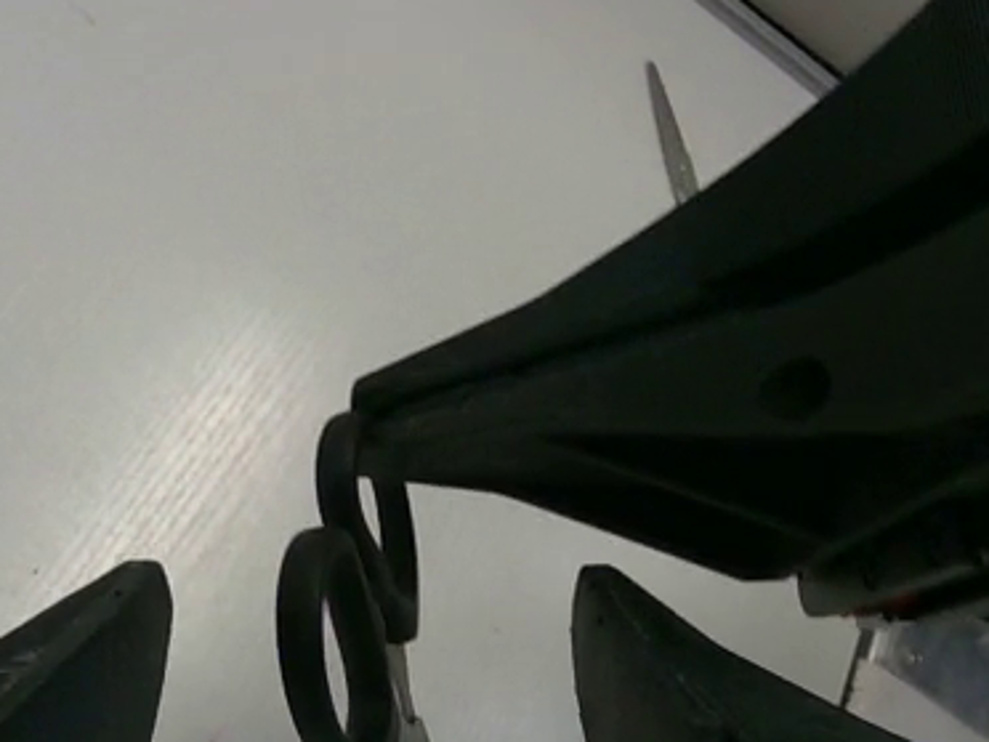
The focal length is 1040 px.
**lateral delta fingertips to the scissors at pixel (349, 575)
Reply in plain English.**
I'd say 3 millimeters left.

